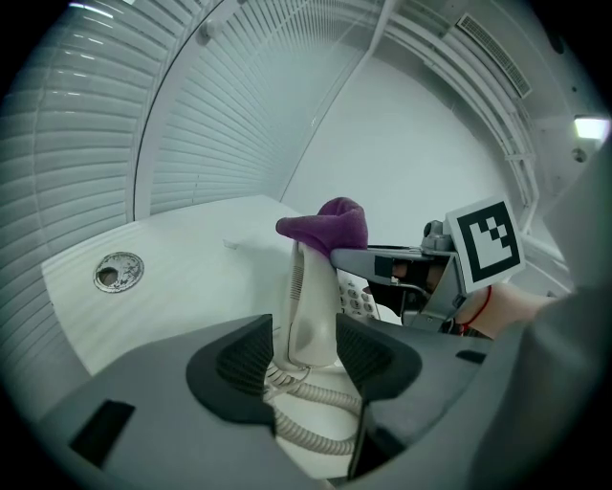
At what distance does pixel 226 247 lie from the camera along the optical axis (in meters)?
0.247

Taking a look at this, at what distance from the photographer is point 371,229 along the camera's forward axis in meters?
1.274

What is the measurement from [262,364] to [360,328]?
6.9 cm

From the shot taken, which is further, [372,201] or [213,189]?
[372,201]

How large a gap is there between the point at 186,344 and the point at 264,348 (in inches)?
2.04

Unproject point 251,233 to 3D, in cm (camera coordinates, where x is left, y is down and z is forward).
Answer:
(13.6, -2.4, 33.2)

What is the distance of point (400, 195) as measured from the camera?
113.9cm

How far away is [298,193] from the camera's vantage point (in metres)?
1.207

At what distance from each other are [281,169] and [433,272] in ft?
3.223

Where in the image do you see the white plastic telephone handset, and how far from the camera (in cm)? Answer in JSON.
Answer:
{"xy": [313, 302], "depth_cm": 14.0}

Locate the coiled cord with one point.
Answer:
(308,437)

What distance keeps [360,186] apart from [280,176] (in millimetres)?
674

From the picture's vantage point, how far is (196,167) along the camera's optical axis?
0.272m

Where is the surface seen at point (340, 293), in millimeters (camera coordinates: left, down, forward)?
(-49, 73, 205)

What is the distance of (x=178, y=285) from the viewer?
140mm

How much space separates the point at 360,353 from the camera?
6.7 cm

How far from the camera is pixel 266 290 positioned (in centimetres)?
21.0

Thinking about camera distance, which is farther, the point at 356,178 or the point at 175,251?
the point at 356,178

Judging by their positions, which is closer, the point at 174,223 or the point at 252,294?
the point at 252,294
